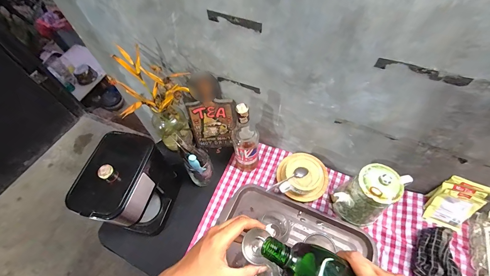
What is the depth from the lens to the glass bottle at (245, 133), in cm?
66.9
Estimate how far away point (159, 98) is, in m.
0.646
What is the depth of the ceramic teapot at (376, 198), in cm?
60.3
